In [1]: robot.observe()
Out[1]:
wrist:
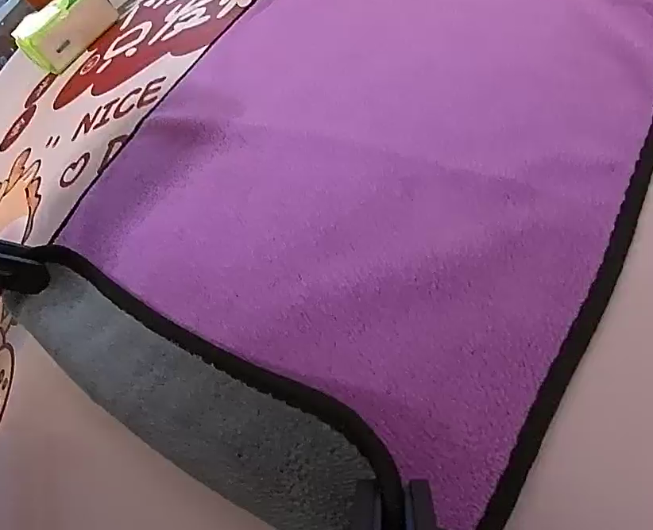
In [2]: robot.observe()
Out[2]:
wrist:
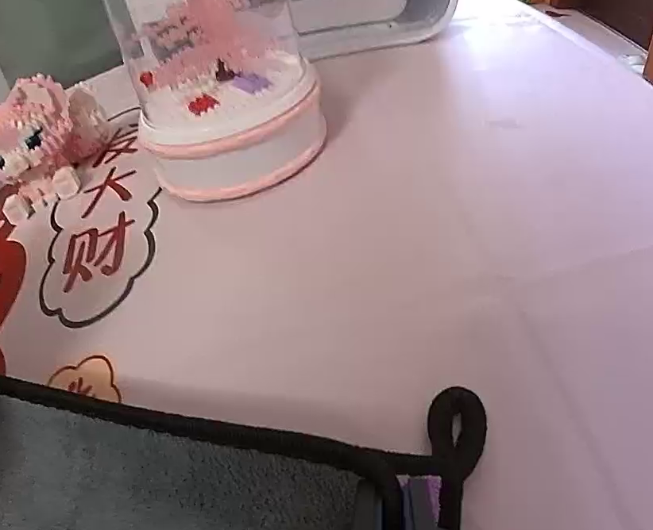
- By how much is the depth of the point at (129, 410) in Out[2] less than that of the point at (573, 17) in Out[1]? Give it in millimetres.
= 54
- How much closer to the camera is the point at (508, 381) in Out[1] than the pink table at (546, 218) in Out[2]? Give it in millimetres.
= 76
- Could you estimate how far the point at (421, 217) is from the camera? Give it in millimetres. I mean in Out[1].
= 185
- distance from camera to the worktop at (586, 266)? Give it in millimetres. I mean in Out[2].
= 196
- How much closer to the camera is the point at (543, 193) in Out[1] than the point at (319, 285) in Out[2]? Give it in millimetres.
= 36
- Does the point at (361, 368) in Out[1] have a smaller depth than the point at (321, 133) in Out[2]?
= Yes.
